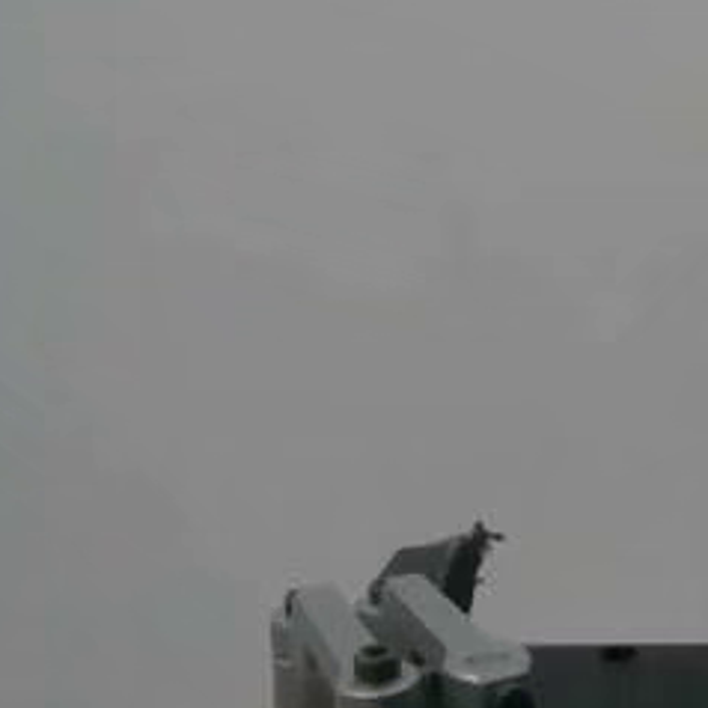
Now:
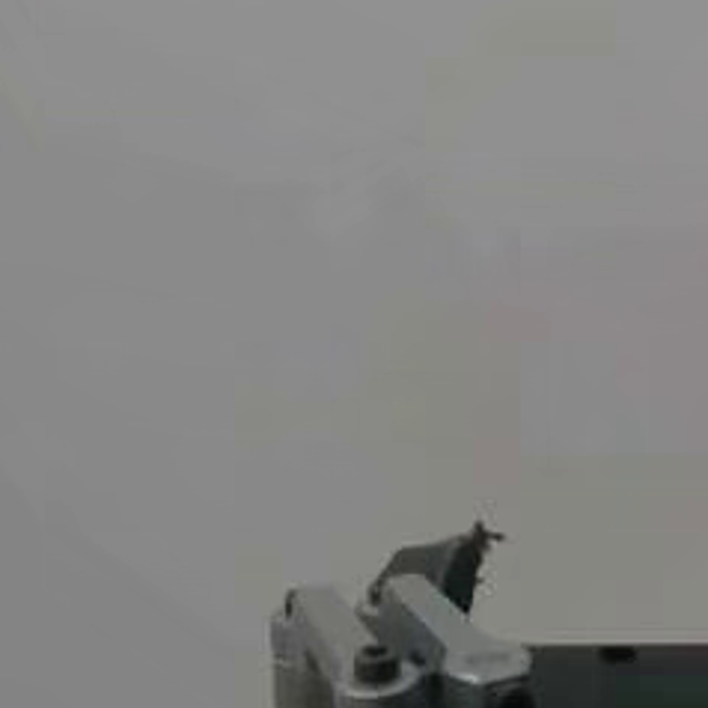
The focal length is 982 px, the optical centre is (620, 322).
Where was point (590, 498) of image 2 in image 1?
[584, 452]
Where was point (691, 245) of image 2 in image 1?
[695, 202]
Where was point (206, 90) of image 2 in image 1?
[210, 28]
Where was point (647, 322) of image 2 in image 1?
[647, 278]
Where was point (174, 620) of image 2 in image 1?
[163, 558]
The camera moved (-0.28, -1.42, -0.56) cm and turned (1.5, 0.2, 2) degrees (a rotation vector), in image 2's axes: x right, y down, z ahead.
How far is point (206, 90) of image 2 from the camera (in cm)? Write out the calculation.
Match in image 1: (210, 28)
Lens distortion: small
Without the rotation = (210, 28) rotated by (-1.5, -0.2, -2) degrees = (199, 70)
Disparity in y = 70 - 90 = -20 px
Pixels from centre = 70 - 322 = -252 px
Depth = (focal length · move down - pixels from centre · move ahead) / disparity = (982 · (-1.42) - (-252) · (-0.56)) / (-20) = (-1394.44 - 141.12) / (-20) = -1535.56 / (-20) = 76.8 cm
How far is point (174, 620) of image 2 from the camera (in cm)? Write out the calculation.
Match in image 1: (163, 558)
Lens distortion: small
Without the rotation = (163, 558) rotated by (-1.5, -0.2, -2) degrees = (165, 602)
Disparity in y = 602 - 620 = -18 px
Pixels from centre = 602 - 322 = 280 px
Depth = (focal length · move down - pixels from centre · move ahead) / disparity = (982 · (-1.42) - 280 · (-0.56)) / (-18) = (-1394.44 - (-156.8)) / (-18) = -1237.64 / (-18) = 68.8 cm
